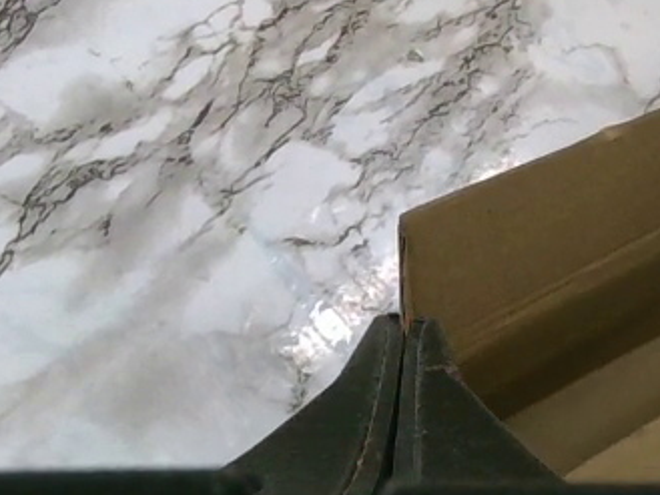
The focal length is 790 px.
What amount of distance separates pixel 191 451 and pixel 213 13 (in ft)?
0.532

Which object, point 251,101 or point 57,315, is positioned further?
point 251,101

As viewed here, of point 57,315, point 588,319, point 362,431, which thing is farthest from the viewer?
point 57,315

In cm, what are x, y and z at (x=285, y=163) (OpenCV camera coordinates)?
(-1.5, -3.0, 28.9)

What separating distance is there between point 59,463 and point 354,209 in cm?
12.5

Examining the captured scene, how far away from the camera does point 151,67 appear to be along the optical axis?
296 mm

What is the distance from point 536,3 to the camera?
32.7cm

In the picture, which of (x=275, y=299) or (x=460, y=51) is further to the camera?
(x=460, y=51)

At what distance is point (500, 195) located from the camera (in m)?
0.157

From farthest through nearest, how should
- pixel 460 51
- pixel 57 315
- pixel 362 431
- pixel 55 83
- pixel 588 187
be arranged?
pixel 460 51
pixel 55 83
pixel 57 315
pixel 588 187
pixel 362 431

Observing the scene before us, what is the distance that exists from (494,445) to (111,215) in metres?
0.213

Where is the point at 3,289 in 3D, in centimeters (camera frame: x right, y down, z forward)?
(-10.2, 1.3, 26.4)

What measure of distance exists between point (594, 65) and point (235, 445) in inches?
8.23

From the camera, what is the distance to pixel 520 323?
0.589 feet

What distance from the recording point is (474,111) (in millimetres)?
305

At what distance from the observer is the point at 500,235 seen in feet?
0.528

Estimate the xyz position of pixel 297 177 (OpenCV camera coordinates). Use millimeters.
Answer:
(-11, -25, 288)

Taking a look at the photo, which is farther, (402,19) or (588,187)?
(402,19)

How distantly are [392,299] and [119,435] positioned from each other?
0.098 m

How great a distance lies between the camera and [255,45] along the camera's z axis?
30.4 centimetres

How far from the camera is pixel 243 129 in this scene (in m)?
0.292

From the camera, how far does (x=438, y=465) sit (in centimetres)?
8.0

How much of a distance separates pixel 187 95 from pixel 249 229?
0.185ft
